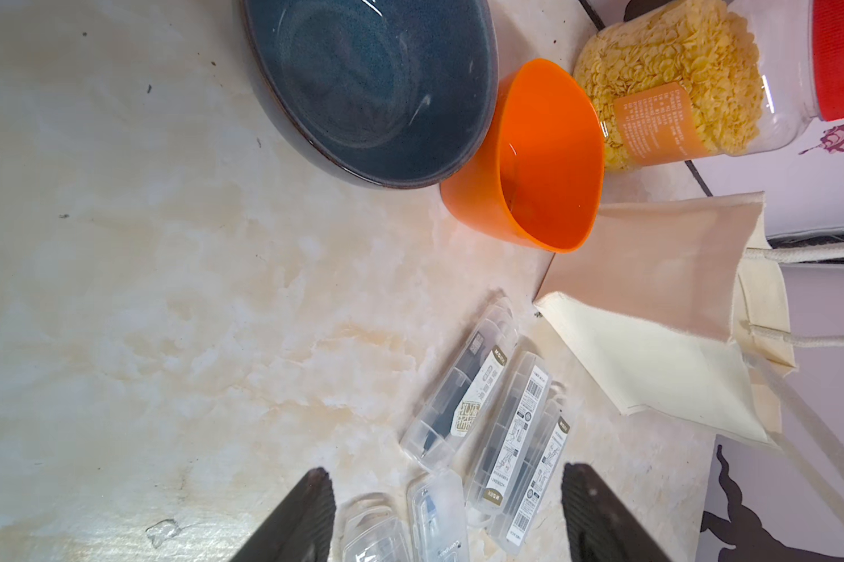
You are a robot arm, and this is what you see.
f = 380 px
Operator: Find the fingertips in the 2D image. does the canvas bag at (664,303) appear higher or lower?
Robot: higher
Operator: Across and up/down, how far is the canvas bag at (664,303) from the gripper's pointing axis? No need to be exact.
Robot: right: 6 in, down: 2 in
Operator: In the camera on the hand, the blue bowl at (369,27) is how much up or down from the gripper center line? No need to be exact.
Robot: up: 4 in
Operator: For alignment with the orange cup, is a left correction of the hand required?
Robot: nope
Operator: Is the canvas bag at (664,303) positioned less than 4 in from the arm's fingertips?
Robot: nope
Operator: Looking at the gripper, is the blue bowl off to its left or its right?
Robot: left
